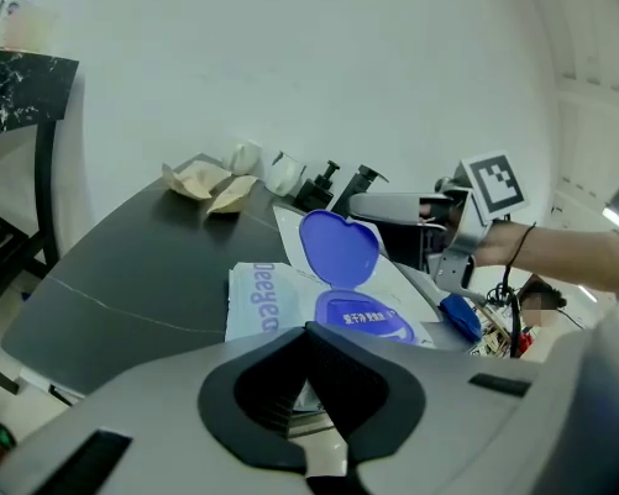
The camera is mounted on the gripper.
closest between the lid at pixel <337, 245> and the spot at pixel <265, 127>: lid at pixel <337, 245>
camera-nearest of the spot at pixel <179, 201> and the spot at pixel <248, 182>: spot at pixel <179, 201>
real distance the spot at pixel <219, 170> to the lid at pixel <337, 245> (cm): 22
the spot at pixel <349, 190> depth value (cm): 51
